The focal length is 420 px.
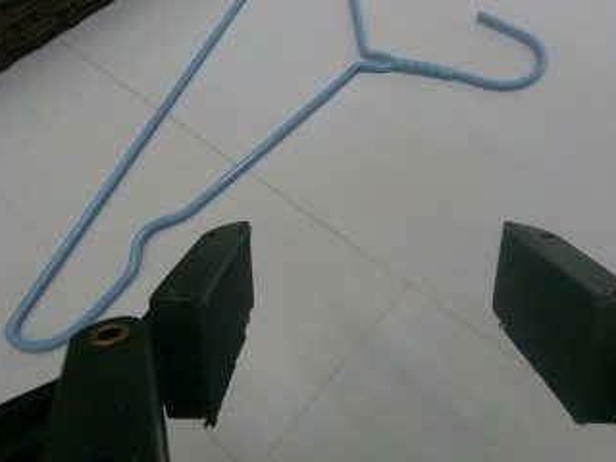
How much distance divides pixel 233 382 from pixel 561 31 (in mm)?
253

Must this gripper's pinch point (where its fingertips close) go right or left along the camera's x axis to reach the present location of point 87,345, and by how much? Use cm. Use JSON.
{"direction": "left", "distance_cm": 5.0}

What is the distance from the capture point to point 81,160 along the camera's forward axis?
23.5 centimetres

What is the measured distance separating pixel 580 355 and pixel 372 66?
20.3 cm

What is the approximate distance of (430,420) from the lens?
143 millimetres

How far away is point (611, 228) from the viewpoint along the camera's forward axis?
16.7cm

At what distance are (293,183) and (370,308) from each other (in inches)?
2.88

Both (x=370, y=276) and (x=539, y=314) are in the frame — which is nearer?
(x=539, y=314)

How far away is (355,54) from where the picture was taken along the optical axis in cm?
24.5

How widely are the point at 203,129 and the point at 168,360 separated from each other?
0.592ft

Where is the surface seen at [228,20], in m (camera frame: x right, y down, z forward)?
(-0.052, -0.140, 0.280)

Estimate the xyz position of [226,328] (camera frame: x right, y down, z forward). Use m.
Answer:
(-0.016, 0.019, 0.081)

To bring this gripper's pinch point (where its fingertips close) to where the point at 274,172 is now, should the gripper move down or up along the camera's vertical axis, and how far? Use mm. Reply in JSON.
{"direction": "up", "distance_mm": 36}

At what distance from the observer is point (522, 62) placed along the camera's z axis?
22.1 centimetres

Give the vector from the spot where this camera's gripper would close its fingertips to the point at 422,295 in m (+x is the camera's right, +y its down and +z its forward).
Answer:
(0.030, 0.020, 0.055)

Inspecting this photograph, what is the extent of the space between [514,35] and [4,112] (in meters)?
0.31

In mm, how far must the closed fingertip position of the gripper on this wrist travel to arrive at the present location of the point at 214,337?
50

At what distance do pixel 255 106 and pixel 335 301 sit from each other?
0.407ft

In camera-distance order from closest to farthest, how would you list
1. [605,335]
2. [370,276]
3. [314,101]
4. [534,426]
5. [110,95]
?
[605,335] → [534,426] → [370,276] → [314,101] → [110,95]

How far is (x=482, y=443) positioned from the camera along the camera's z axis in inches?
5.40

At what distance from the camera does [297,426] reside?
0.15 meters

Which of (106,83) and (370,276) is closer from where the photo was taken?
(370,276)

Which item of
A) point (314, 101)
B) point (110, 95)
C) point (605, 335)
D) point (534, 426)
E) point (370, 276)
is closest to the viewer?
point (605, 335)

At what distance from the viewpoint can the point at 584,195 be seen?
17.6 cm

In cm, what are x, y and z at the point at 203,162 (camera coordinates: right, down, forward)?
(-5.4, -3.5, 22.1)

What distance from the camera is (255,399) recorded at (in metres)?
0.16

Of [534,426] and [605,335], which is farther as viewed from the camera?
[534,426]
